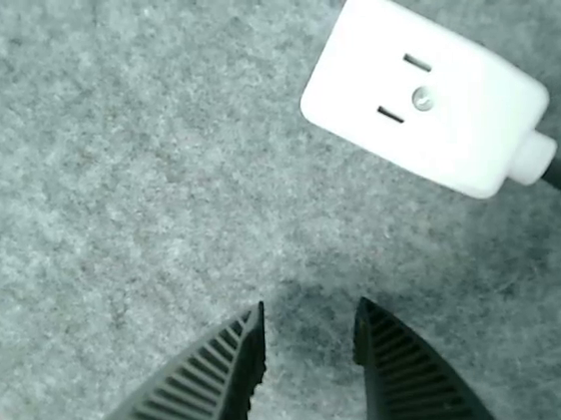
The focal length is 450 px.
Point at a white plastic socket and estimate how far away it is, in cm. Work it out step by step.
Pixel: (398, 85)
Edges: (324, 48), (550, 159)
Span in the image = sqrt((550 - 324)**2 + (159 - 48)**2) = 252 px
Physical span ~ 5.4 cm
Depth = focal length * physical span / span in the image = 450 * 5.4 / 252 = 9.6 cm
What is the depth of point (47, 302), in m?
0.13
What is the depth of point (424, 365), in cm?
9.6
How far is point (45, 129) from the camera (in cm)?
11.9
